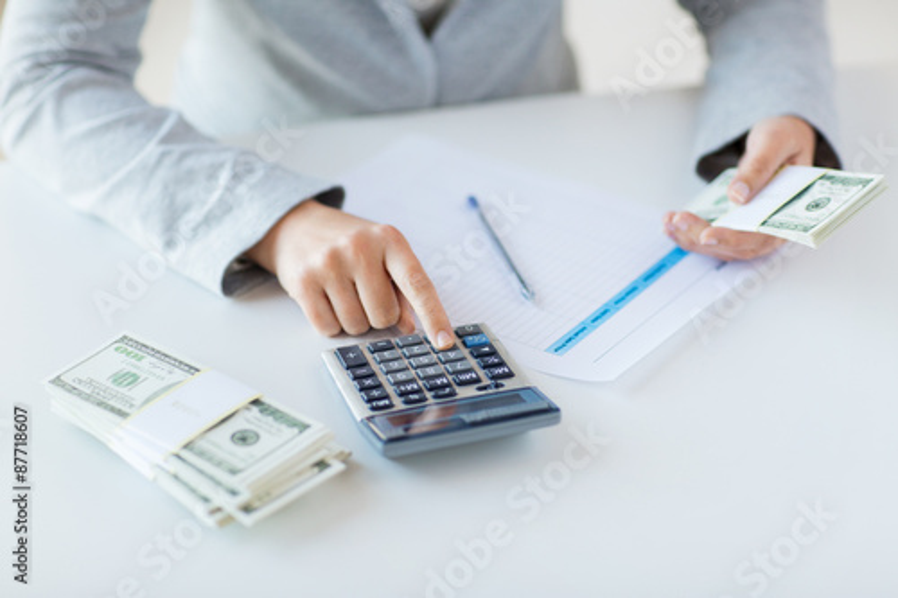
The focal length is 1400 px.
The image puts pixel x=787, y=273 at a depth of 0.908 meters.
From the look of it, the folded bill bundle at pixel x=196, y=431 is 0.735 meters from the camera.
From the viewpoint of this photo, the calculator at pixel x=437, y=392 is 0.774 meters away.
